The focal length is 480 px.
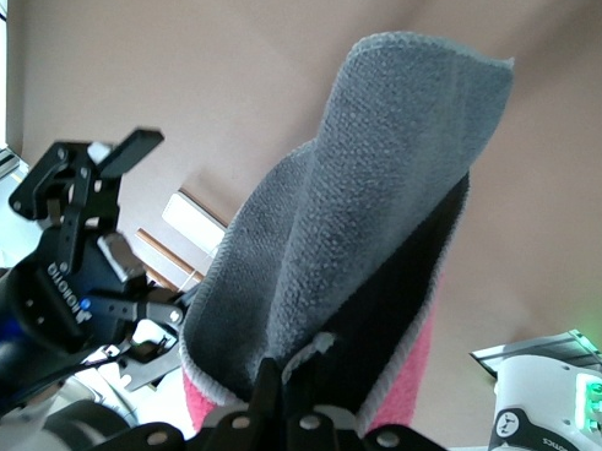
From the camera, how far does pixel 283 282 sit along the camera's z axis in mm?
166

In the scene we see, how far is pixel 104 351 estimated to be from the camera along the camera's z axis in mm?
342

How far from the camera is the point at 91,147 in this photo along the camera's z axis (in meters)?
0.310

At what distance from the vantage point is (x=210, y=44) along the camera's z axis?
2.003 feet

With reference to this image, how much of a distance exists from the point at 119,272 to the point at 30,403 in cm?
11.8

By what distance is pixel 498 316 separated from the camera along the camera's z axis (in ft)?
2.279

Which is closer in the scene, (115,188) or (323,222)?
(323,222)

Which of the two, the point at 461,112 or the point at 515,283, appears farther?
the point at 515,283

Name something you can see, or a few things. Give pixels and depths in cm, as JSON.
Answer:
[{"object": "towel", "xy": [343, 237], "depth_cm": 16.0}]

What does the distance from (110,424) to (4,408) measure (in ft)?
0.294

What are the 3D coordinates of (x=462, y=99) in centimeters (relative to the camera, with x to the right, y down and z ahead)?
(5.7, -4.4, 16.2)

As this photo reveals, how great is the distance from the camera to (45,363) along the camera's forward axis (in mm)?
321

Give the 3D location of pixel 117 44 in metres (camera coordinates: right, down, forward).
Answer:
(-0.268, -0.264, 0.695)

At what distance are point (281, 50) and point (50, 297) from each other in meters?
0.380

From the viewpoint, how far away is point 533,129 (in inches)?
18.74

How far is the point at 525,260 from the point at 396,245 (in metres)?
0.501

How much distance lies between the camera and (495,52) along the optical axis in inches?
17.44

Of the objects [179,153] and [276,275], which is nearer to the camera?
[276,275]
